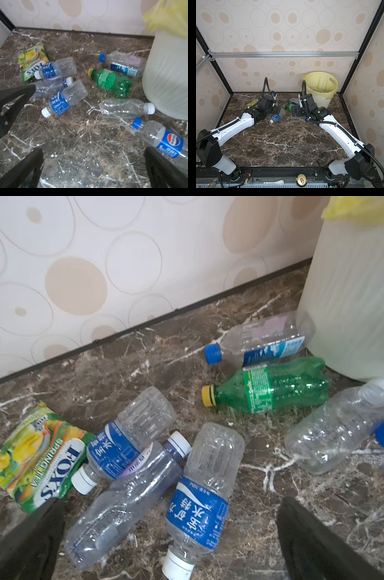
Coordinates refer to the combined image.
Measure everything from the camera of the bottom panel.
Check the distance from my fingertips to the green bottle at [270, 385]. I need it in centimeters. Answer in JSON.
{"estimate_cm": 23.2}
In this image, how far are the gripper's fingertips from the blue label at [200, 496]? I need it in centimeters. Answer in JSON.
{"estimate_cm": 15.4}
